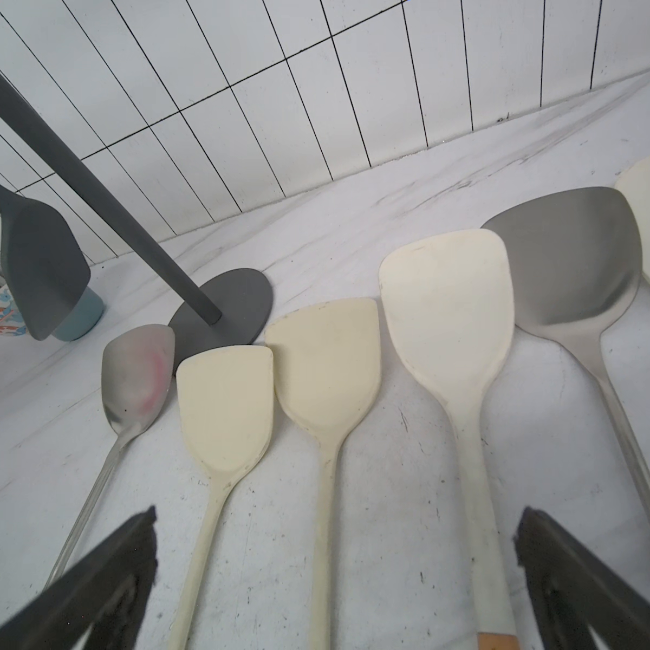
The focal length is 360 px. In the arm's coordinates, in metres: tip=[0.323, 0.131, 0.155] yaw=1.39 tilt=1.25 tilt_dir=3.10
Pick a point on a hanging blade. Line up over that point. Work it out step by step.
Hanging blade: pixel (41, 270)
Spot straight below the gripper: (436, 611)
Offset right in the picture ≈ -0.240 m
Offset up in the picture ≈ 0.191 m
Picture right, in the arm's axes = (cos(yaw), sin(yaw)) = (cos(1.39), sin(1.39)) = (0.180, 0.984)
Picture up, in the arm's axes = (-sin(yaw), cos(yaw)) = (-0.984, 0.180)
Move = offset right × picture right + offset up × picture up = -0.240 × (0.180, 0.984) + 0.191 × (-0.984, 0.180) = (-0.231, -0.202) m
New position = tip + move = (0.323, 0.131) + (-0.231, -0.202) = (0.092, -0.071) m
Length of the move = √((-0.231)² + (-0.202)²) = 0.307 m
Lined up to begin with (within 0.02 m)? 0.307 ≥ 0.02, so no
